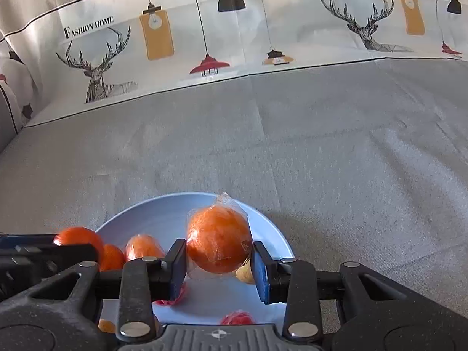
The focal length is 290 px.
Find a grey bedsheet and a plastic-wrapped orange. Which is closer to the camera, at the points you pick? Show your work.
Grey bedsheet: at (337, 153), depth ≈ 31.5 cm
Plastic-wrapped orange: at (219, 241), depth ≈ 12.6 cm
Compare the depths: 12.6 < 31.5
Closer to the camera: plastic-wrapped orange
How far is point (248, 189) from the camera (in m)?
0.302
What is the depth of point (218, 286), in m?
0.222
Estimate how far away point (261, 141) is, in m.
0.355
